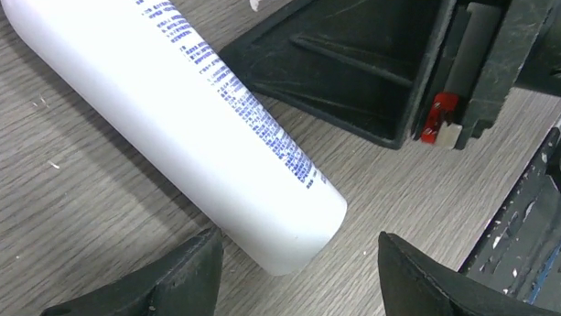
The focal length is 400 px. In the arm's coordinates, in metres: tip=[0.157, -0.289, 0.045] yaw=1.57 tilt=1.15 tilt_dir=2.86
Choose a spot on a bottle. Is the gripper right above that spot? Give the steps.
Bottle: pixel (96, 19)
Going straight down, the gripper lands at: (298, 241)
Offset right in the image ~ -0.075 m
Offset up in the image ~ 0.059 m
Image right, in the arm's axes = (cos(yaw), sin(yaw)) = (cos(1.57), sin(1.57)) = (0.001, 1.000)
Image up, in the arm's axes = (-sin(yaw), cos(yaw)) = (-1.000, 0.001)
Move = offset right * image right + offset up * image up = -0.075 * (0.001, 1.000) + 0.059 * (-1.000, 0.001) = (-0.059, -0.075) m
Target = tip + move = (0.157, -0.289) + (-0.059, -0.075) = (0.098, -0.364) m
Length of the move = sqrt((-0.059)**2 + (-0.075)**2) = 0.095 m
Lined up (within 0.02 m)? 0.095 >= 0.02, so no
